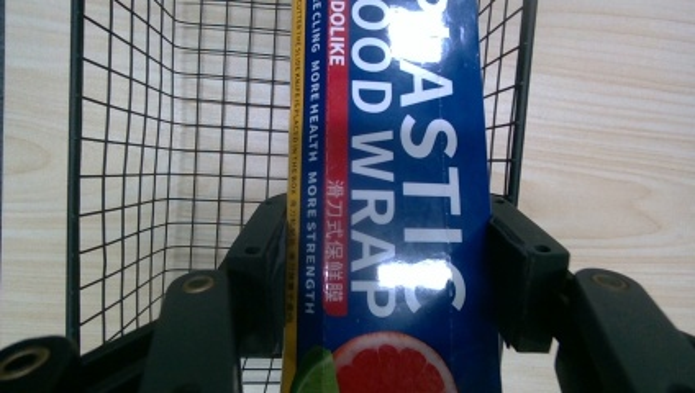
Q1. how far the point at (415, 251) from the point at (471, 356)
Use inches. Leave out the unit.
A1. 1.0

Q2. Estimate the distance from the camera to the point at (587, 184). Use inches. Leave out the unit.
A2. 8.1

Q3. From the camera, how far is the point at (513, 38)? Use inches. Leave out the unit.
A3. 7.7

Q4. Which is the closer of the two, the point at (79, 38) or the point at (582, 328)?
A4. point at (582, 328)

Q5. Estimate the depth separation of the point at (582, 49) relative to the point at (471, 356). Use inches. Leave out the unit.
A5. 4.9

Q6. Along the viewing direction, how far away is the point at (415, 251)? Use inches. Leave out the unit.
A6. 3.1

